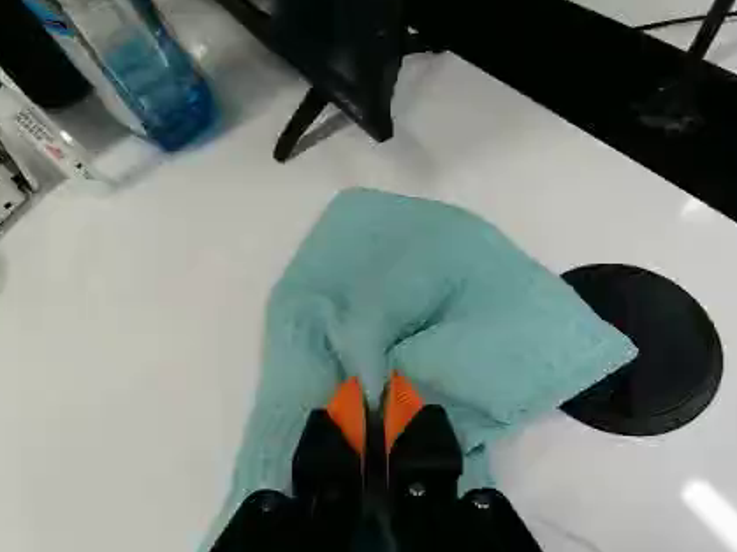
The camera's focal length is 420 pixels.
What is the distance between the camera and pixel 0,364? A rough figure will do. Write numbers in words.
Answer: twenty-seven centimetres
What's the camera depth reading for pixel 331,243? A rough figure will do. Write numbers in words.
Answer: twenty-five centimetres
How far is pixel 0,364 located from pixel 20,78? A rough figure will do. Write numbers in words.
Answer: twenty-five centimetres
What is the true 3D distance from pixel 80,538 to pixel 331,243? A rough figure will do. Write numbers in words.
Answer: twenty-one centimetres
